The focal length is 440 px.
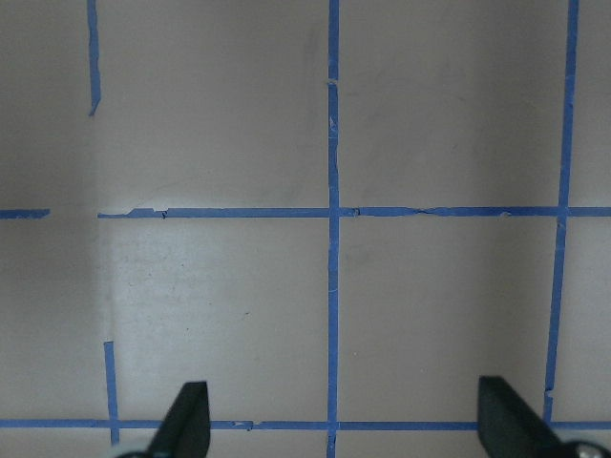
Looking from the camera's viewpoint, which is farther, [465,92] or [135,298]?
[135,298]

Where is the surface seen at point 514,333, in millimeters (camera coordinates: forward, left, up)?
(480, -223, -113)

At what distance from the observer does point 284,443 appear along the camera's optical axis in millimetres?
500

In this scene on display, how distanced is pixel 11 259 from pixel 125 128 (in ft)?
0.625

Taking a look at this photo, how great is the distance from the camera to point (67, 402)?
497mm

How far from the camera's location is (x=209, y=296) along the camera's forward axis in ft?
1.574

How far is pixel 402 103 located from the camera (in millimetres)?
451

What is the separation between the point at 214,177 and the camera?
464 millimetres

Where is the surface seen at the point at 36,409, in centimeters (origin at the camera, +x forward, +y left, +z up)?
(49.9, 30.6, -20.5)

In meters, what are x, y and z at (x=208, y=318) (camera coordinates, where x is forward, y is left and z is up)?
(0.483, 0.107, -0.097)

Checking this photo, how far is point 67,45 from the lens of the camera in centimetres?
44.9

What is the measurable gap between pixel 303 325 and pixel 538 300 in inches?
10.00

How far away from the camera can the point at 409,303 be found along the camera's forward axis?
0.477m

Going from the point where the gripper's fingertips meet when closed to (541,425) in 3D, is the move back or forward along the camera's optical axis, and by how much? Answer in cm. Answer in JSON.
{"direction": "back", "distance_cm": 4.7}

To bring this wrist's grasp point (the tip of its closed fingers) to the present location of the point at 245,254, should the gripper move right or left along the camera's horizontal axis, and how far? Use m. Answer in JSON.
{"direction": "left", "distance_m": 0.077}

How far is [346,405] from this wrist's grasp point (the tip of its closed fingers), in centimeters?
36.1

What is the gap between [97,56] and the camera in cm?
45.0

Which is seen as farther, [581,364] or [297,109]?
[581,364]

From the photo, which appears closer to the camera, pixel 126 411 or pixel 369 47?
pixel 369 47

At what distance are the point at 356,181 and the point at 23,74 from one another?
0.360 metres

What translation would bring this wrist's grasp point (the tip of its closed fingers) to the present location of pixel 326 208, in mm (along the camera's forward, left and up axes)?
(306, -9, 79)

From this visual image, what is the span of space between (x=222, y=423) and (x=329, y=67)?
0.402 m

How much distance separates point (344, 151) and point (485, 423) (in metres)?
0.349

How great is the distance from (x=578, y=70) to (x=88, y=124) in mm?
502

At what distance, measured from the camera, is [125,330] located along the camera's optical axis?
1.594 ft
